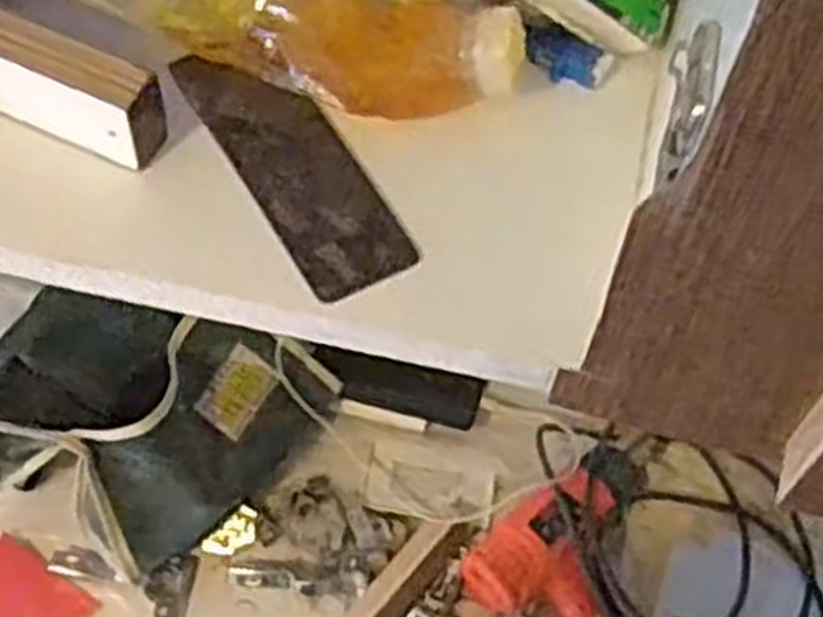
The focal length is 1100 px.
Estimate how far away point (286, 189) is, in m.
0.419
